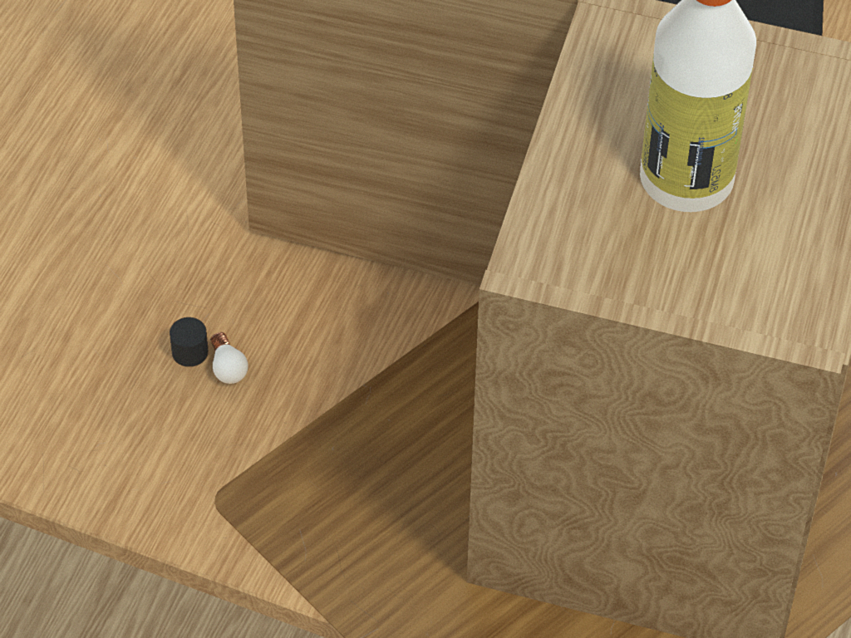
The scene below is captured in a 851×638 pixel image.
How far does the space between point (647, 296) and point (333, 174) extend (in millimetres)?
481

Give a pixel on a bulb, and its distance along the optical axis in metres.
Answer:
(228, 360), 2.237 metres

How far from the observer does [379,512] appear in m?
2.183

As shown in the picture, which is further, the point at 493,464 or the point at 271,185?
the point at 271,185

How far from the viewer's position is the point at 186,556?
2.161 m

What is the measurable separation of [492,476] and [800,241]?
1.001 ft

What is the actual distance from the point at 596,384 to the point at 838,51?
30.4 cm

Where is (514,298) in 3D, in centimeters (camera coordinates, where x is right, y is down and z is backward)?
(5.9, -1.4, -183.4)

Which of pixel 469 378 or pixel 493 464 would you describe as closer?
pixel 493 464

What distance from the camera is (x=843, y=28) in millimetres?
2493

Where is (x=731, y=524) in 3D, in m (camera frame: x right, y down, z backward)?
(0.220, 0.147, -1.977)

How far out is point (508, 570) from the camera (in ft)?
6.937

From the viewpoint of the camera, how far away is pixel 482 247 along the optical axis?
2269 mm

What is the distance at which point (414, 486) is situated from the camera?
2.198m

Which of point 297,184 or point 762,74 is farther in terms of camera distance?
point 297,184

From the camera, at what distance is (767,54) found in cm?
196.1

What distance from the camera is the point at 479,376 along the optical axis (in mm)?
1918

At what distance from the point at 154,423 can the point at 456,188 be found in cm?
31.0
